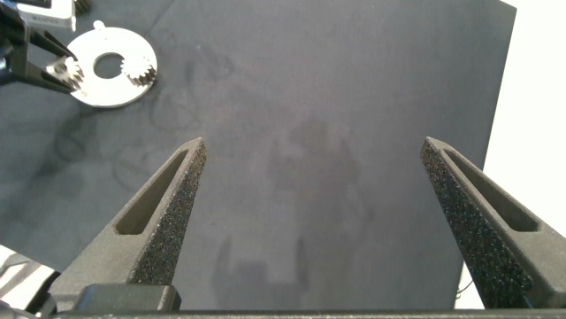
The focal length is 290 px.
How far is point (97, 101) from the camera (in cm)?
42.9
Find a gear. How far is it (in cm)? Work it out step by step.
Position in the image: (138, 69)
Endpoints: (124, 74), (154, 69)
Apparent size = sqrt((154 - 124)^2 + (74 - 69)^2) = 30 px
Real size ≈ 4.4 cm
Distance from the camera = focal length * real size / apparent size = 290 * 4.4 / 30 = 42.5 cm
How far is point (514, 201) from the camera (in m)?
0.087
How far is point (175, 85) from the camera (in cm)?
46.1
